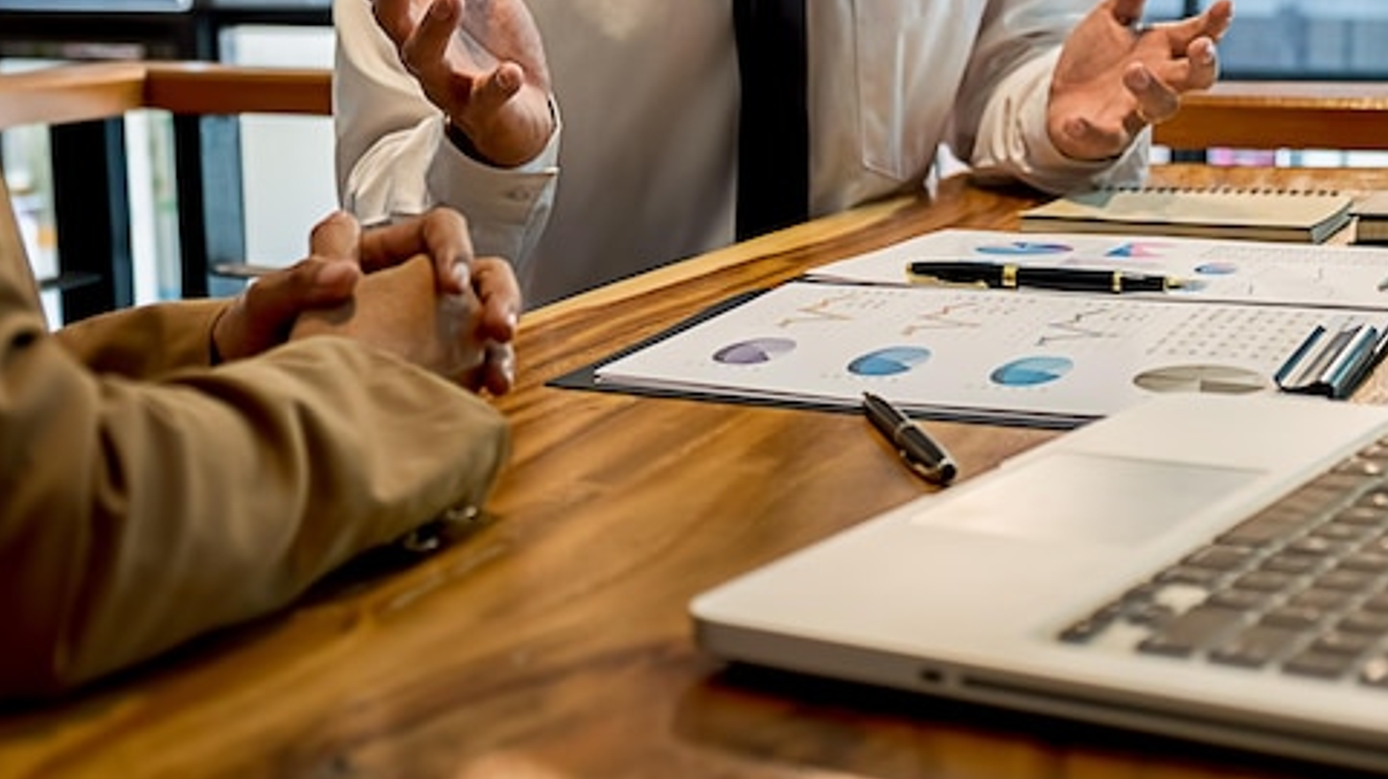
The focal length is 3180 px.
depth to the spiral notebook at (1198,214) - 66.6 inches.
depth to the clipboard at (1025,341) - 52.9 inches.
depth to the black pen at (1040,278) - 58.0 inches.
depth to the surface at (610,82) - 73.6 inches.
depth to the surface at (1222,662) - 37.9 inches.
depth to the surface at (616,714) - 39.0 inches.
